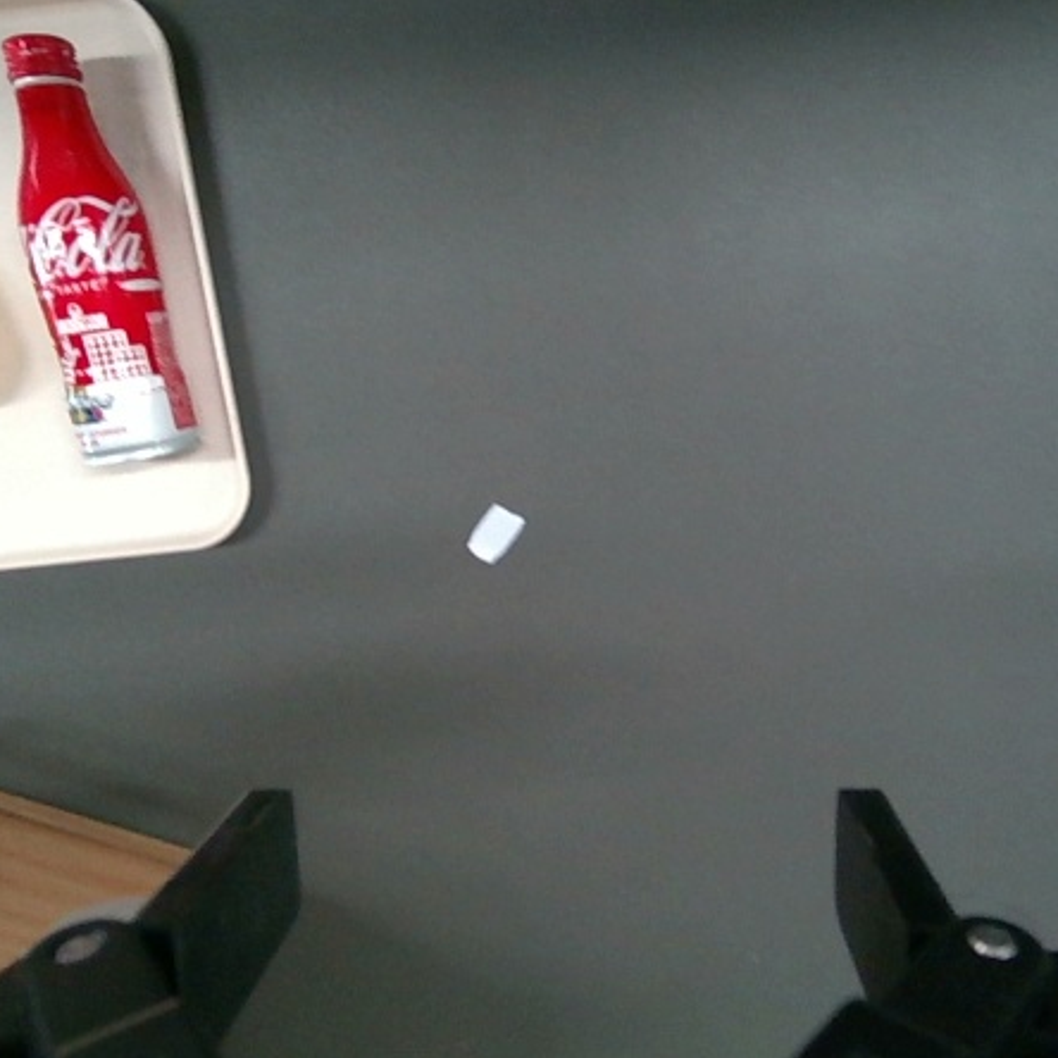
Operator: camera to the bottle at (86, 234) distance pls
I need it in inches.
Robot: The bottle at (86, 234) sits about 15.6 inches away.
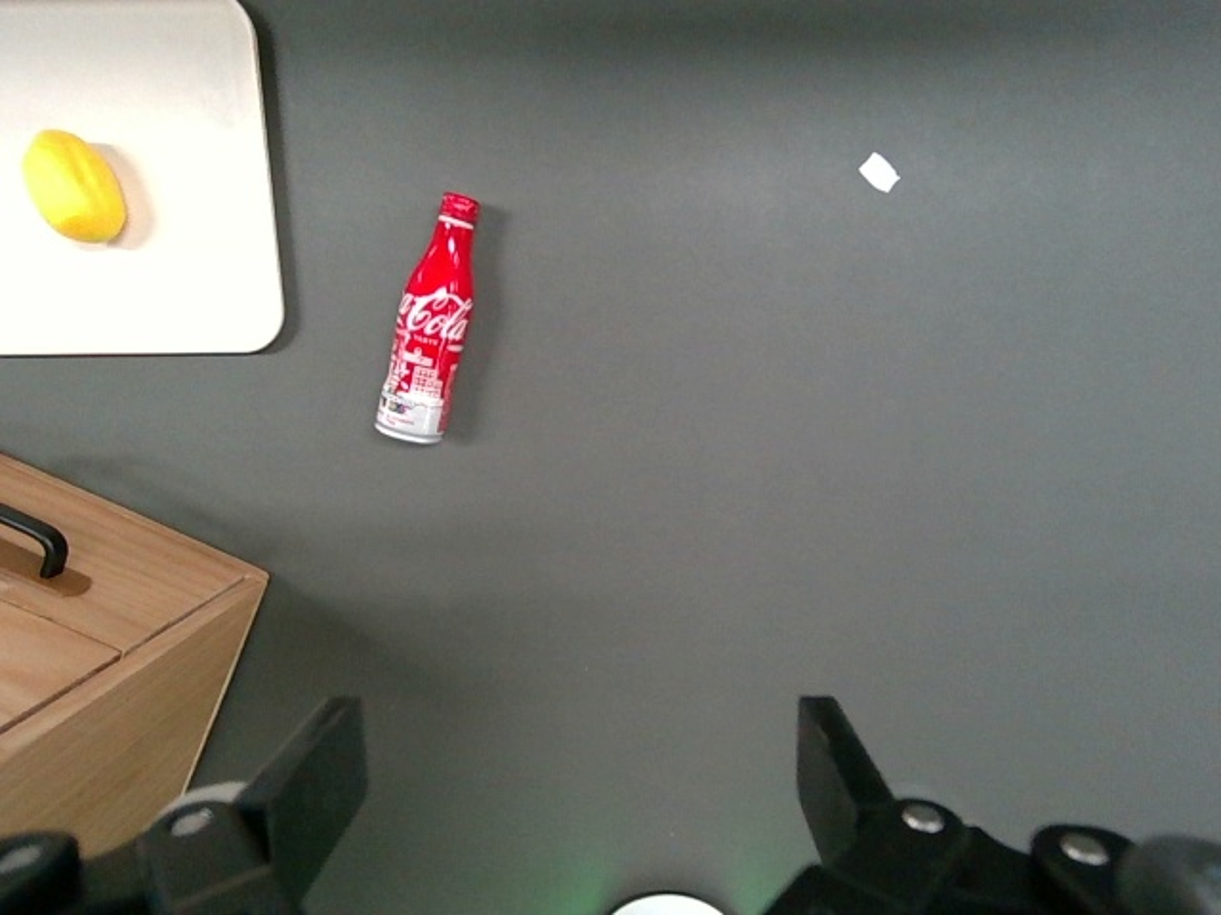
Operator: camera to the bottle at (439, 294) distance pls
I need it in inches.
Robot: The bottle at (439, 294) sits about 21.2 inches away.
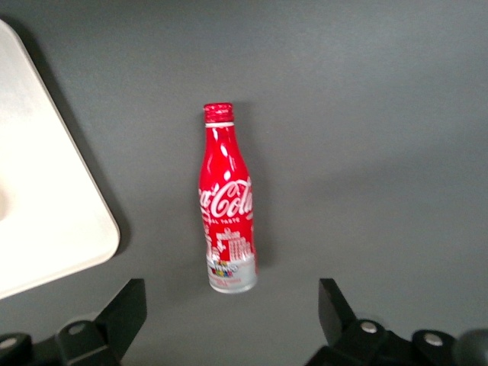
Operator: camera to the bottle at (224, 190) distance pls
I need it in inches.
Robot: The bottle at (224, 190) sits about 10.5 inches away.
